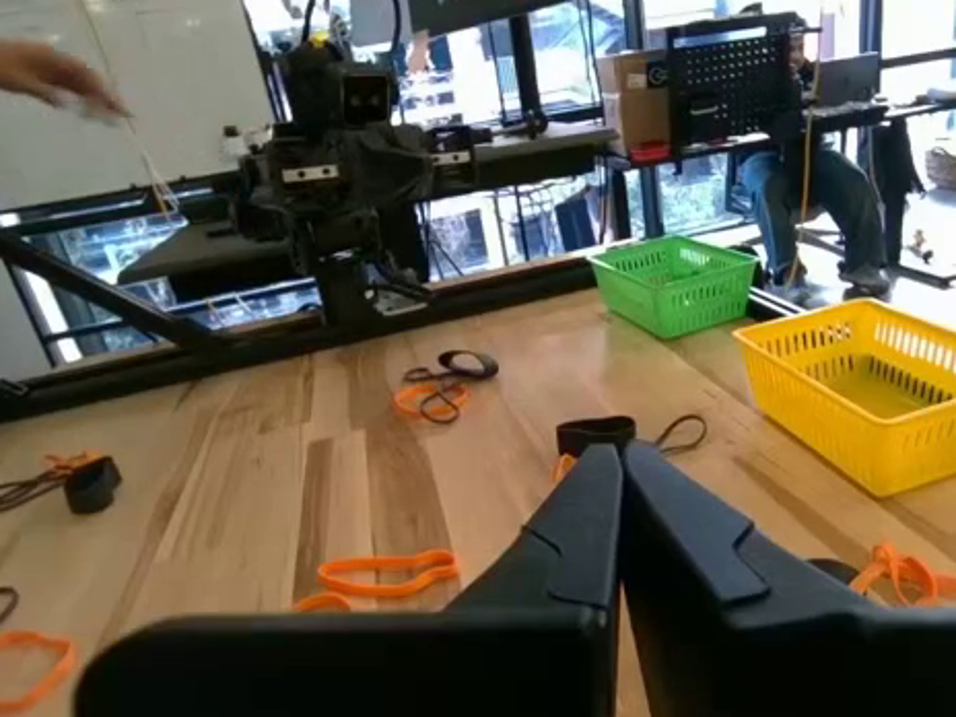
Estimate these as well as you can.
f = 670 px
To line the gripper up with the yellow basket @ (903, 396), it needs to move twenty-two centimetres right.
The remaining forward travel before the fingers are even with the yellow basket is thirty-two centimetres.
